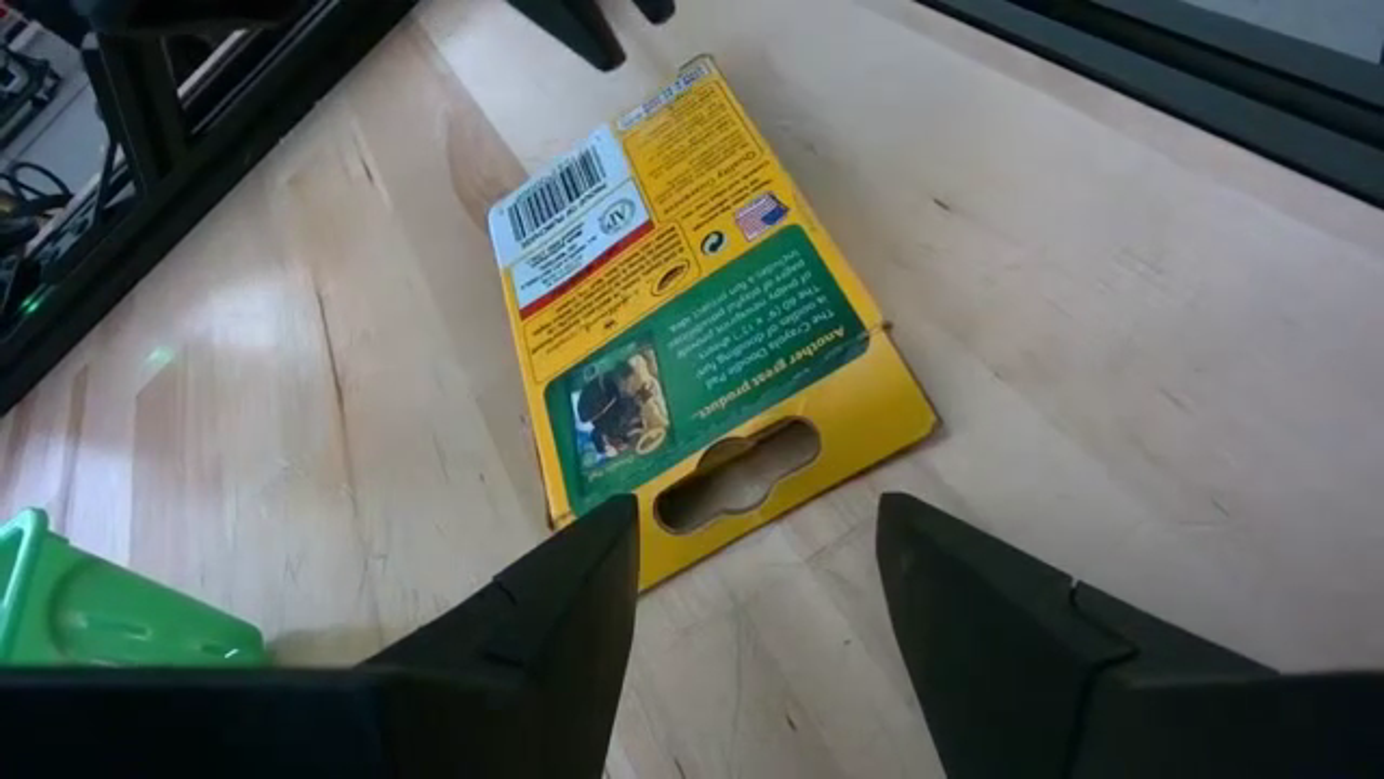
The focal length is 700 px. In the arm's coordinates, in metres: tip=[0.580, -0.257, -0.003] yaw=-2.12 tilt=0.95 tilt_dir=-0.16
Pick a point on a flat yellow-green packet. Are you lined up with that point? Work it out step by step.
Flat yellow-green packet: at (703, 304)
Where the gripper would land, going straight down: (788, 536)
Gap right in the image ~ -0.013 m
Gap up in the image ~ 0.047 m
Image right, in the arm's axes = (cos(yaw), sin(yaw)) = (cos(-2.12), sin(-2.12)) = (-0.522, -0.853)
Image up, in the arm's axes = (-sin(yaw), cos(yaw)) = (0.853, -0.522)
Move = gap right * image right + gap up * image up = -0.013 * (-0.522, -0.853) + 0.047 * (0.853, -0.522) = (0.047, -0.013) m
Target = tip + move = (0.580, -0.257) + (0.047, -0.013) = (0.627, -0.270) m
Length of the move = sqrt(0.047**2 + (-0.013)**2) = 0.049 m
Lined up (within 0.02 m)? 0.049 >= 0.02, so no
